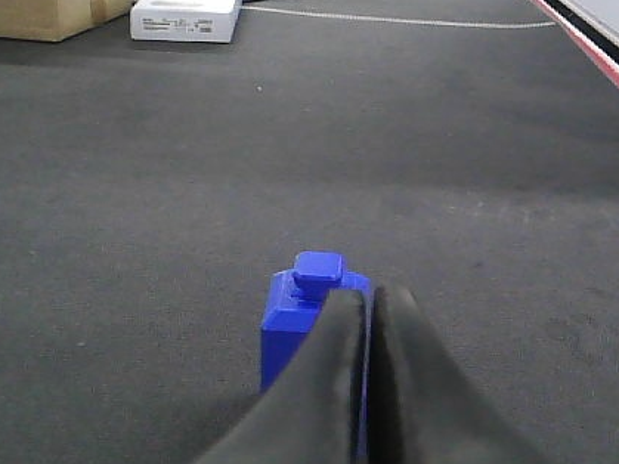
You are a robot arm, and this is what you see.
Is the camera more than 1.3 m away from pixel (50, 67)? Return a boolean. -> false
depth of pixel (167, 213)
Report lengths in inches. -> about 22.3 in
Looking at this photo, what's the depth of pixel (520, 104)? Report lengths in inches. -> about 33.1 in
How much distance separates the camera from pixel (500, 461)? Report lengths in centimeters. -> about 7.6 cm
